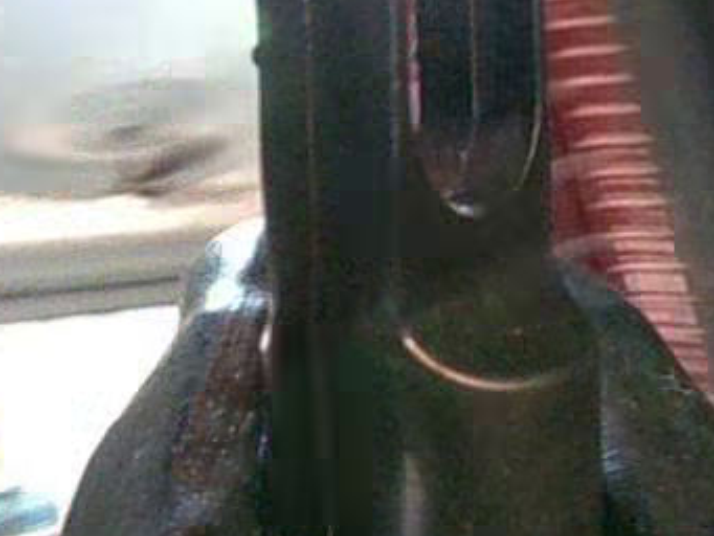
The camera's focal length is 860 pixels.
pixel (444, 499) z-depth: 2.2 inches.
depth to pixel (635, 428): 2.5 inches.
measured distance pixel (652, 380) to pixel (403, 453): 0.9 inches.
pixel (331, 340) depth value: 2.3 inches.
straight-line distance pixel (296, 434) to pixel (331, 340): 0.3 inches.
